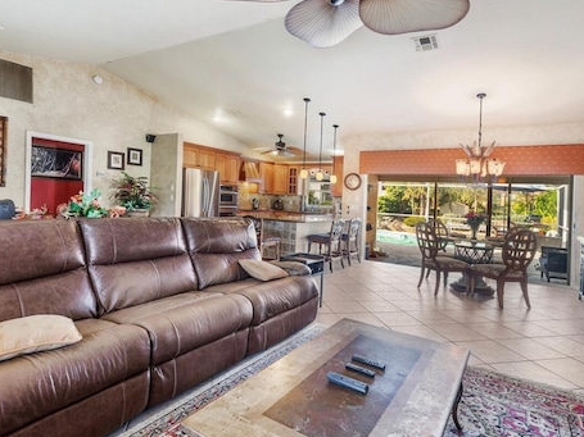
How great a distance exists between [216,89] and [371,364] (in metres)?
5.55

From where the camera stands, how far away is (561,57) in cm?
378

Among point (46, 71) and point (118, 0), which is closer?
point (118, 0)

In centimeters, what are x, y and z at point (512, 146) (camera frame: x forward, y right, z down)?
(571, 365, -118)

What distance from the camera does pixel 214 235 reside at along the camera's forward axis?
3.21 metres

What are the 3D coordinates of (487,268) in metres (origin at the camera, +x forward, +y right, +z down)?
(4.26, 2.41, 0.62)

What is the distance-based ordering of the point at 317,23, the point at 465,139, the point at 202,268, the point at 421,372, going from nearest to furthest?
1. the point at 421,372
2. the point at 317,23
3. the point at 202,268
4. the point at 465,139

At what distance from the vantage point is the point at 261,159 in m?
9.70

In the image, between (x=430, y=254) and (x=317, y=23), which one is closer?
(x=317, y=23)

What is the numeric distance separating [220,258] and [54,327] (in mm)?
1580

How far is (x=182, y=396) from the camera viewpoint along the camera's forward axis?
2.12 m

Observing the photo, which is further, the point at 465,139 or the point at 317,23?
the point at 465,139

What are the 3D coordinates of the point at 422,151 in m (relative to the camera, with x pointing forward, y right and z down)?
(6.52, 2.45, -1.24)

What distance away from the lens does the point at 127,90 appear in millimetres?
6566

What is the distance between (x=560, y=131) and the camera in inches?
211

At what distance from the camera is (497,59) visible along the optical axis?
3.97 metres

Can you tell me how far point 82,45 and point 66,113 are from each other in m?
1.40

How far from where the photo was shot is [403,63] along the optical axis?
435cm

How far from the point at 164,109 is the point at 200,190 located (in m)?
1.77

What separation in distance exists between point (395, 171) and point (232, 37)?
3.84m

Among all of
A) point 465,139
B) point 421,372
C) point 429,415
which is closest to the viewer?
point 429,415

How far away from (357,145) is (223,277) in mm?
5141

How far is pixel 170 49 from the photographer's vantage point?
5.10 metres
